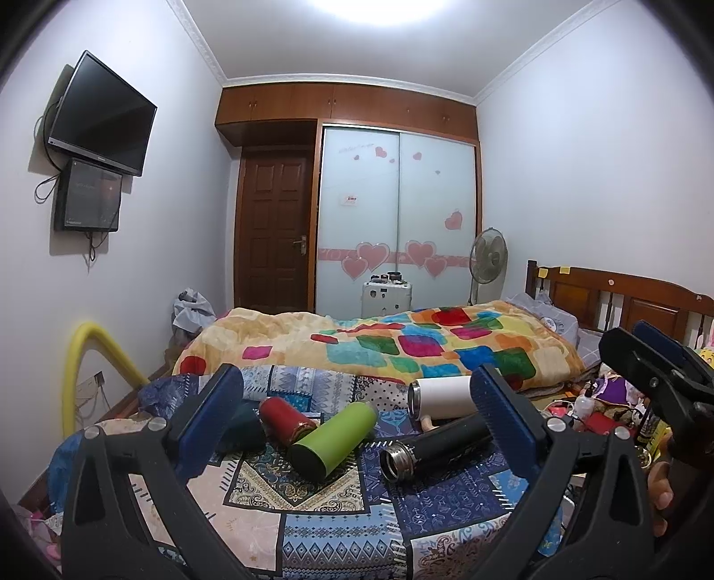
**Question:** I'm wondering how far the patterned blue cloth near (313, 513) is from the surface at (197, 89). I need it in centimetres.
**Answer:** around 253.9 centimetres

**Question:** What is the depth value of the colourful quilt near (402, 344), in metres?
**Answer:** around 0.970 metres

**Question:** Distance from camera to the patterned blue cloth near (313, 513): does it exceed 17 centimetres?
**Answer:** yes

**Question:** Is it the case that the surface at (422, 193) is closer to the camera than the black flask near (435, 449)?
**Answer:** no

